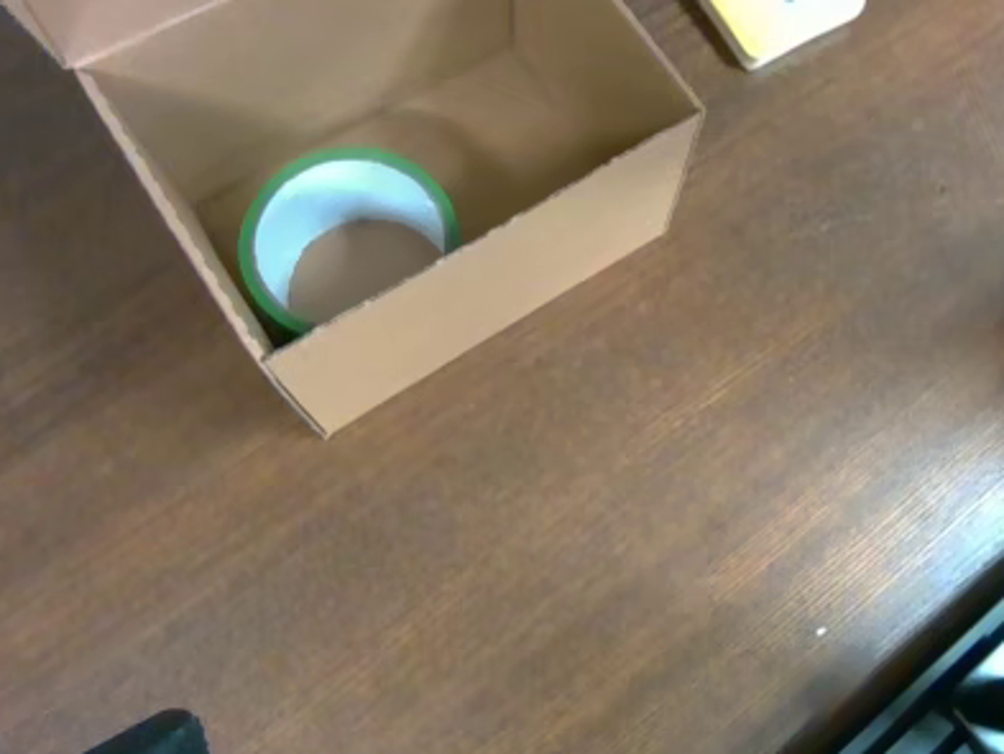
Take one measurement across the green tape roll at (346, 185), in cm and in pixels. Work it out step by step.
True size ≈ 8.9 cm
Opposite edges: (244, 279), (429, 174)
Size in the image = √((429 - 244)² + (279 - 174)²) = 213 px
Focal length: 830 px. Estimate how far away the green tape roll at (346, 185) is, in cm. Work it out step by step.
Distance from the camera = focal length × true size / size in the image = 830 × 8.9 / 213 = 34.7 cm
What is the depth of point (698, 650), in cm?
37.3
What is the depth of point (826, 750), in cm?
37.0
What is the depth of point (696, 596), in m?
0.38
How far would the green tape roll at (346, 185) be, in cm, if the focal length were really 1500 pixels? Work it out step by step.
Distance from the camera = focal length × true size / size in the image = 1500 × 8.9 / 213 = 62.7 cm
